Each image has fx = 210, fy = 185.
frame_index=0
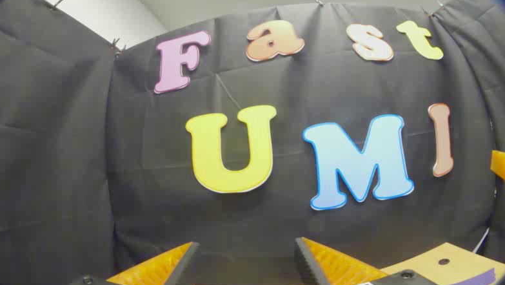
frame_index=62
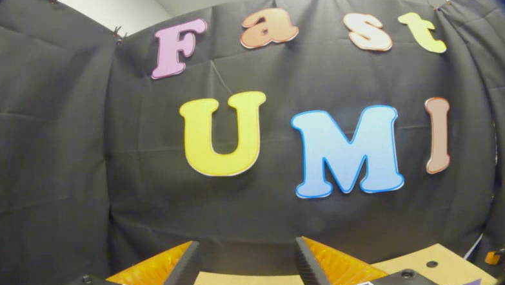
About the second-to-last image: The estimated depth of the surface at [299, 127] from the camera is 74.9 cm.
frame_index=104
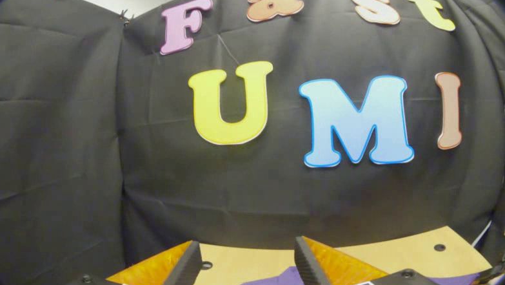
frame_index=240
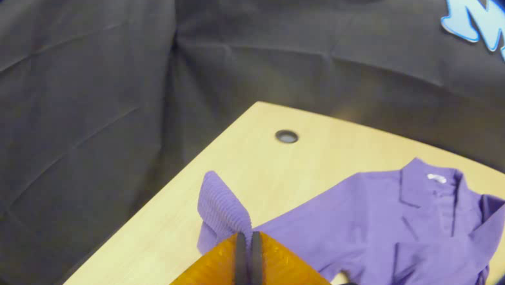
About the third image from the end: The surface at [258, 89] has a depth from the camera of 80.1 cm.
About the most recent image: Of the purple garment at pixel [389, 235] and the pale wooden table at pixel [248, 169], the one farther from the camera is the pale wooden table.
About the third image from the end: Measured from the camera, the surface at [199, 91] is 86.4 cm away.
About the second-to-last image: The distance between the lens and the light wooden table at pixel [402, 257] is 49.0 cm.
